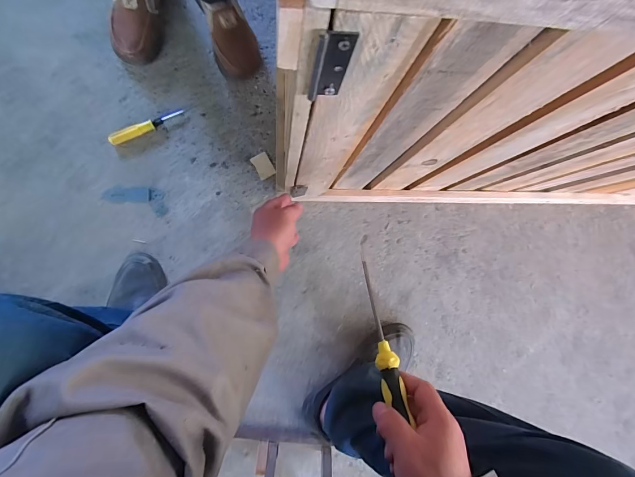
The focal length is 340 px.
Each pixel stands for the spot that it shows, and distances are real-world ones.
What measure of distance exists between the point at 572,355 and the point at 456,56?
813 mm

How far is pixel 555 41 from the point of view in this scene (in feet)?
0.784

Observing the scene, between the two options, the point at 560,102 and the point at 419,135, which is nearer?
the point at 560,102

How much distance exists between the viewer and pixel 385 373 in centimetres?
38.2

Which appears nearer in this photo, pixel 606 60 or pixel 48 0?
pixel 606 60

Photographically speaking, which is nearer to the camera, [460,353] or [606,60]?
[606,60]

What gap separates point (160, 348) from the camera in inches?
10.57

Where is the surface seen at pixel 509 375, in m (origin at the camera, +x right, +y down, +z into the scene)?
(0.428, 0.305, 0.750)

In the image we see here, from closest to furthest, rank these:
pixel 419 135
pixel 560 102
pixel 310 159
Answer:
pixel 560 102 → pixel 419 135 → pixel 310 159

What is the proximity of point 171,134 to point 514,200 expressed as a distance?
77.9 cm

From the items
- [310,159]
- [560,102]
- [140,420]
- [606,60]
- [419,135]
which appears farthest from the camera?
[310,159]

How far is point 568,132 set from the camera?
0.398 meters

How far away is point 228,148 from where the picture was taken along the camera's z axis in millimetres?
726

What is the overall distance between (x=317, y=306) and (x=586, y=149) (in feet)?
1.700

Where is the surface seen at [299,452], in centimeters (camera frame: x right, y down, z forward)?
(-3.6, 43.3, 67.9)

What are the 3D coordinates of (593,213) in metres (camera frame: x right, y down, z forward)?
(0.663, -0.061, 0.807)

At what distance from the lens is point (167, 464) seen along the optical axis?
226 millimetres

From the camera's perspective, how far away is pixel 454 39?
0.229 meters

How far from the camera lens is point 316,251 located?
2.367ft

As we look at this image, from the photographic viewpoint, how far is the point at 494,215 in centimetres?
76.8

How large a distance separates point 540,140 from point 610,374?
0.686m

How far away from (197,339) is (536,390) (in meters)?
0.790

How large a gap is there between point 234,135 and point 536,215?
0.716 m
